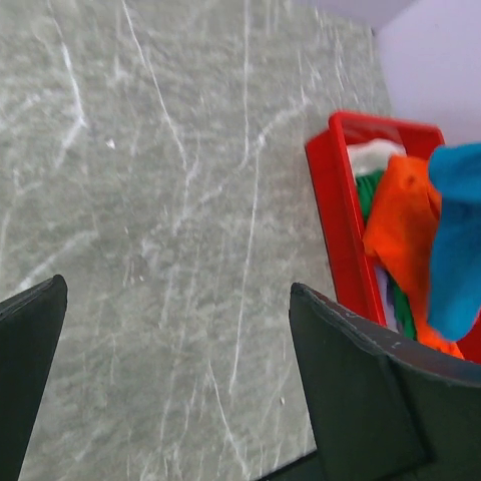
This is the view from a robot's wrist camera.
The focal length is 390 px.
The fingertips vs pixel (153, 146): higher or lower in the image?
lower
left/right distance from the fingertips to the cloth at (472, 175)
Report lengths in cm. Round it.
30 cm to the right
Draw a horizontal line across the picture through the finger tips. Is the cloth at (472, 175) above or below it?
above
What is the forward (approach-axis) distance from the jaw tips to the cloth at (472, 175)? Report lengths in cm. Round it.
24 cm
